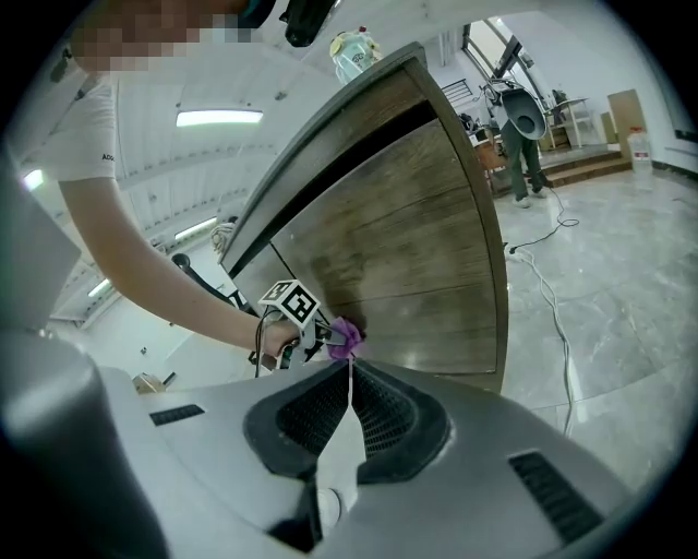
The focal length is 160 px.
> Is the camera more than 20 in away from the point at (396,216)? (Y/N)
N
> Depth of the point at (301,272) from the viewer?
It's about 13.8 in away.
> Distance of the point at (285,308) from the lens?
About 10.4 in.
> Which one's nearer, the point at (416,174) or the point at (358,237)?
Should be the point at (416,174).
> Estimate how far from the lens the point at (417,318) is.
About 10.9 in from the camera.
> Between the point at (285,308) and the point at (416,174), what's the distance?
Somewhere around 10.6 in.
